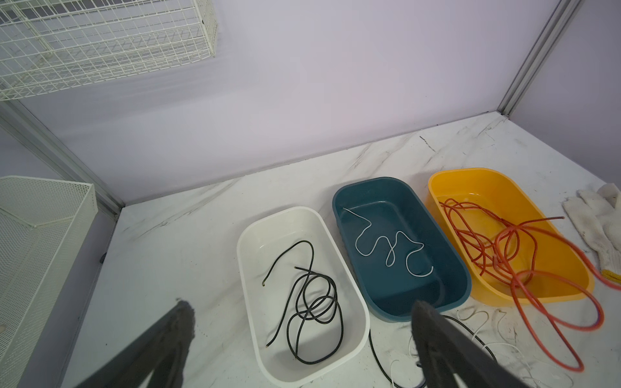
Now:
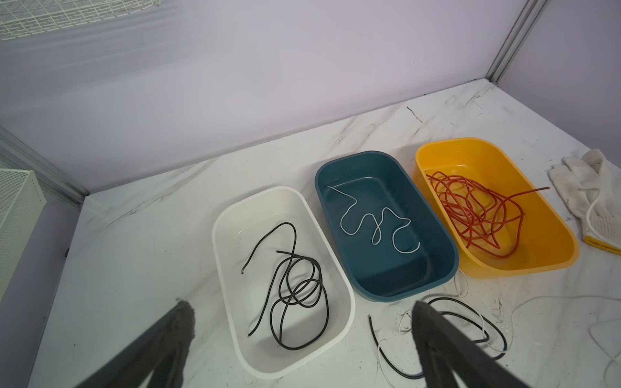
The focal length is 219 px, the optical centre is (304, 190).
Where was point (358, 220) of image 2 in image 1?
[372, 241]
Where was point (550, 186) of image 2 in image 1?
[564, 217]
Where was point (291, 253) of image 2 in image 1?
[308, 270]
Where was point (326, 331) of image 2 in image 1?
[341, 348]
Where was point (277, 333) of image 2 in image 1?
[293, 346]
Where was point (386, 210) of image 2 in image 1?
[400, 233]
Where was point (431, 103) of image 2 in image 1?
[443, 133]
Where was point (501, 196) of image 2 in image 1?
[513, 225]
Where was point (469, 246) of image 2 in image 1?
[482, 273]
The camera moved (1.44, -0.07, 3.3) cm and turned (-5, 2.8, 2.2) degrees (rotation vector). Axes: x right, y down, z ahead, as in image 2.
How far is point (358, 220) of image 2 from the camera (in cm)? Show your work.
Match in image 1: (372, 241)
Lens distortion: small
With the camera's turn undone = (372, 241) rotated by (5, -2.8, -2.2) degrees = (361, 218)
Shift in x = 361 − 358 = 3 px, too small to triangulate
Depth by eye ≈ 41.8 cm
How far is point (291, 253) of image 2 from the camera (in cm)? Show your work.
Match in image 1: (308, 270)
Lens distortion: small
With the camera's turn undone = (308, 270) rotated by (5, -2.8, -2.2) degrees = (300, 249)
Shift in x = 300 − 291 = 9 px, too small to triangulate
Depth by eye ≈ 37.6 cm
